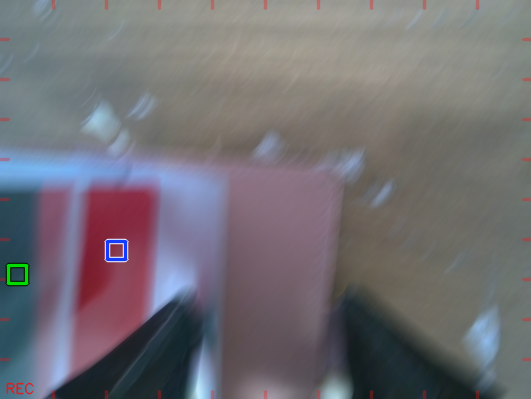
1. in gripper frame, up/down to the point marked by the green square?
Up: 2.6 centimetres
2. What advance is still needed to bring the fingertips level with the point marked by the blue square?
0.8 centimetres
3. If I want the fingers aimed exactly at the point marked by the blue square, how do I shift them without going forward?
Left: 4.5 centimetres, up: 1.7 centimetres
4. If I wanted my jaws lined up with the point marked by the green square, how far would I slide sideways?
Left: 5.5 centimetres
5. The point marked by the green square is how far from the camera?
7.1 centimetres
